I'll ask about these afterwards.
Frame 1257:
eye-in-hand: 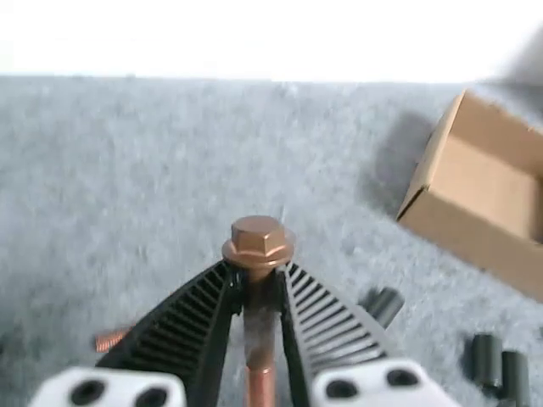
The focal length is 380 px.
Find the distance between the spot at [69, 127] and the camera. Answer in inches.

Approximately 13.2 in

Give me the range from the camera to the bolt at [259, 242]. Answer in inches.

Approximately 4.5 in

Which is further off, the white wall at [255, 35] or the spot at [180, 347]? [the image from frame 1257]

The white wall at [255, 35]

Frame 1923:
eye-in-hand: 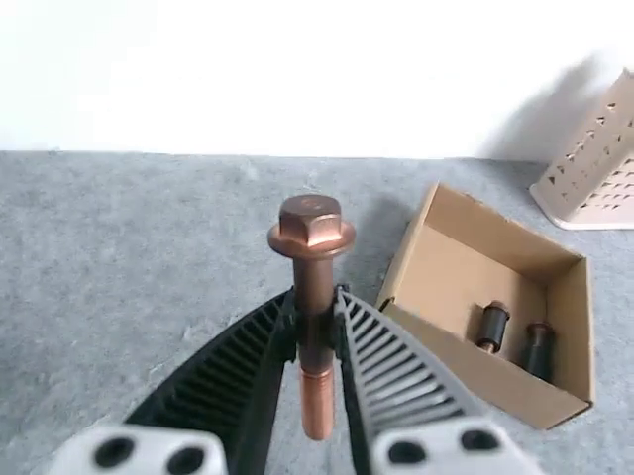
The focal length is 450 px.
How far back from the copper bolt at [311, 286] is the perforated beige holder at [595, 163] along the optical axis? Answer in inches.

Approximately 12.9 in

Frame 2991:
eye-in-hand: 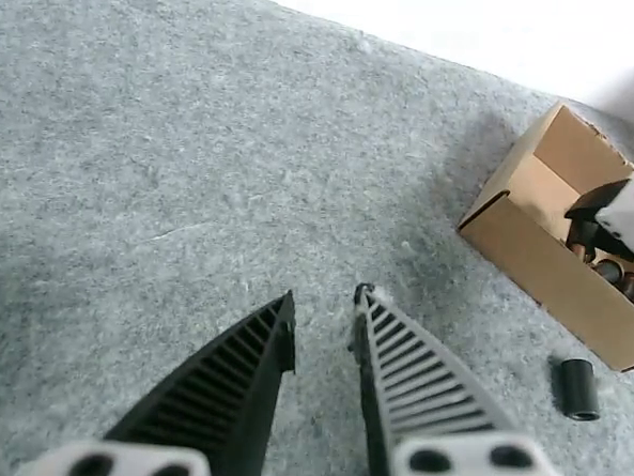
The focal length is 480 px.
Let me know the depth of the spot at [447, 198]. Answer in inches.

Approximately 14.2 in

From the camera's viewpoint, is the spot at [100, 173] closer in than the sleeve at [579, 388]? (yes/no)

Yes

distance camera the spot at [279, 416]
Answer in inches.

Approximately 9.0 in

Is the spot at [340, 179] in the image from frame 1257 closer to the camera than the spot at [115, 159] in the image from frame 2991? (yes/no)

No

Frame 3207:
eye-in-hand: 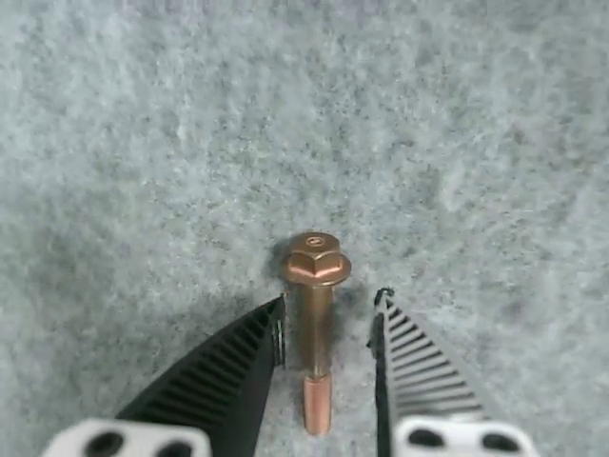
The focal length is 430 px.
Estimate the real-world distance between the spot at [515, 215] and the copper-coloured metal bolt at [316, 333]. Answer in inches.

Approximately 2.6 in

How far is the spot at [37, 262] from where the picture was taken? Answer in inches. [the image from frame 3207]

Approximately 5.8 in

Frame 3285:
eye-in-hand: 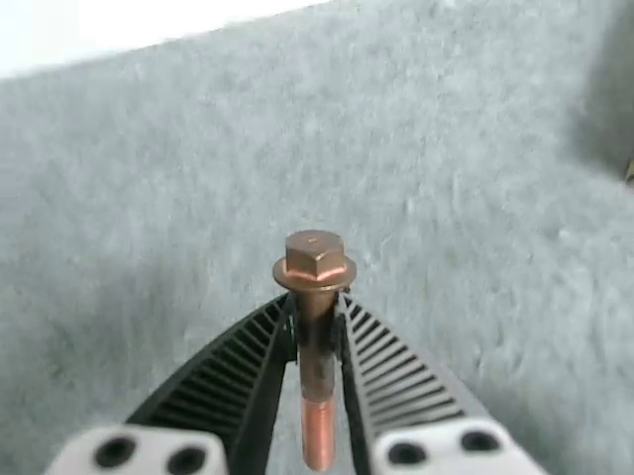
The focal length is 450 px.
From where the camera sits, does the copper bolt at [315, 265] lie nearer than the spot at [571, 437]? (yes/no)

Yes

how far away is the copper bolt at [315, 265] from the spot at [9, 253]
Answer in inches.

Approximately 10.1 in

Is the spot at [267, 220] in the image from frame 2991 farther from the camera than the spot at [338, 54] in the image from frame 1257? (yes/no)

No

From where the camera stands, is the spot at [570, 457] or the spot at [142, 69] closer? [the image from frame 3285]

The spot at [570, 457]

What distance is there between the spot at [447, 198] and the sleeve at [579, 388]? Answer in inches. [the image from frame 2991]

Approximately 5.9 in

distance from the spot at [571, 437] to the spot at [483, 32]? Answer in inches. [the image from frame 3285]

Approximately 10.2 in

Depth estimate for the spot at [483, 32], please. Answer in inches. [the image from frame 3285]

Approximately 12.4 in

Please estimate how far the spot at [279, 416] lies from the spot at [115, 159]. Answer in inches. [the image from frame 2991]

Approximately 6.4 in

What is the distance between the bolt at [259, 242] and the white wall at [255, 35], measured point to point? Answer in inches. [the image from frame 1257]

Approximately 12.8 in

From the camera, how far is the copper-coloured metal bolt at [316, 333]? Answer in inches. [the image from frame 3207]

Approximately 5.0 in

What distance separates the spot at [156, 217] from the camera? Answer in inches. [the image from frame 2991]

Approximately 10.1 in

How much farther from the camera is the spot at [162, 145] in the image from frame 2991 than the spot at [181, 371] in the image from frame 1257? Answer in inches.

7.9 in

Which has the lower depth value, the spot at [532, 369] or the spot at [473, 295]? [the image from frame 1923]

The spot at [532, 369]

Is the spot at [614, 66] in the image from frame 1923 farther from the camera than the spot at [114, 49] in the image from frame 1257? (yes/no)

Yes

